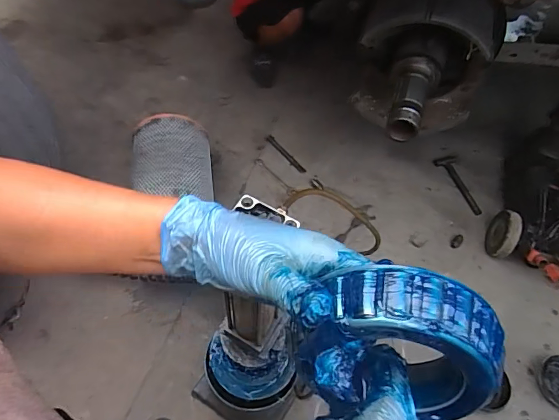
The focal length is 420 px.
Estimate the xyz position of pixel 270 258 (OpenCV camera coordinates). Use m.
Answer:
(-0.005, 0.030, 0.263)

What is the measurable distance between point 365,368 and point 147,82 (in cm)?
185.7

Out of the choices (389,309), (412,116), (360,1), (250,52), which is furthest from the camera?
(250,52)

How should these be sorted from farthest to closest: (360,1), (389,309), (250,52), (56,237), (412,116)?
(250,52) > (360,1) > (412,116) > (56,237) > (389,309)

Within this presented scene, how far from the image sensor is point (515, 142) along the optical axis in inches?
69.02

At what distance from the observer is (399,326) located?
238 mm

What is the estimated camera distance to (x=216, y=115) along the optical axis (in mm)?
1852

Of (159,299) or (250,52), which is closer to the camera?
(159,299)

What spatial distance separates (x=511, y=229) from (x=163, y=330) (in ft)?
4.029

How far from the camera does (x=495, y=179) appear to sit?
1700mm

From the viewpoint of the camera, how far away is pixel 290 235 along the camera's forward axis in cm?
28.2

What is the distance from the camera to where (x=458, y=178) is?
176.0cm

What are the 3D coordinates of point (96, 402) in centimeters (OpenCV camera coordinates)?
(-53.6, 56.2, 124.2)

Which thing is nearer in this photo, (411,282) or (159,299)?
(411,282)

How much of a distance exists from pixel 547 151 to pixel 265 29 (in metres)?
1.178

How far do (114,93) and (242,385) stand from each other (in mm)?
1479

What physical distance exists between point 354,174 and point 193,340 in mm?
966

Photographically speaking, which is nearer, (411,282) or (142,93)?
(411,282)

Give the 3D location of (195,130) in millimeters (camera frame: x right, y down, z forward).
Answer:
(-298, -283, 1513)

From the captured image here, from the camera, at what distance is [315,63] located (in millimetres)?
2019

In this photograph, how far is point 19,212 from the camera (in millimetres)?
301

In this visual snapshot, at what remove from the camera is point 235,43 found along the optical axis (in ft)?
6.611

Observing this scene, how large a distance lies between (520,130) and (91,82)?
1856mm
